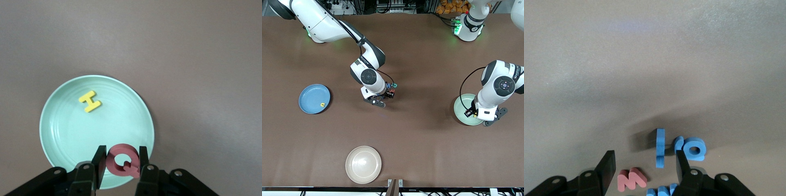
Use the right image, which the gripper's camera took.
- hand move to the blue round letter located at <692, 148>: 51 millimeters to the right, 5 millimeters up and 7 millimeters forward
